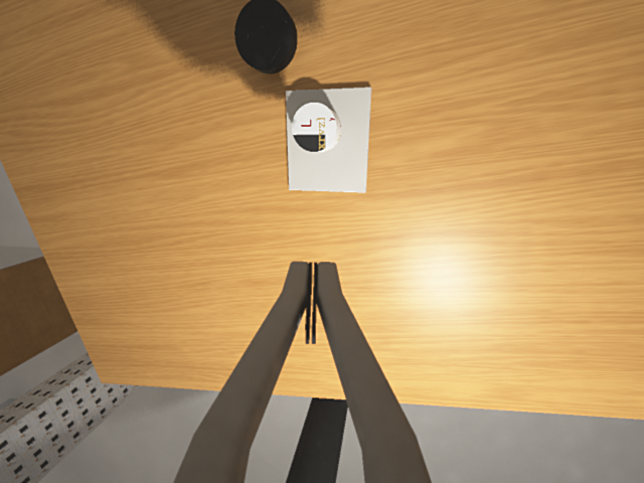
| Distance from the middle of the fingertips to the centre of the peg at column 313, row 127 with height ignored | 0.085 meters |
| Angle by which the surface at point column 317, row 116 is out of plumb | 90° |
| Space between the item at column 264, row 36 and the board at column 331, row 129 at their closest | 0.020 meters |
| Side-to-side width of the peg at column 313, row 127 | 0.040 meters |
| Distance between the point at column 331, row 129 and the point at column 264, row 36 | 0.107 meters |
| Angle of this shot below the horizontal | 68° |
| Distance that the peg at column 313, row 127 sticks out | 0.028 meters |
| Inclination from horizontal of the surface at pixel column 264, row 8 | 0° |
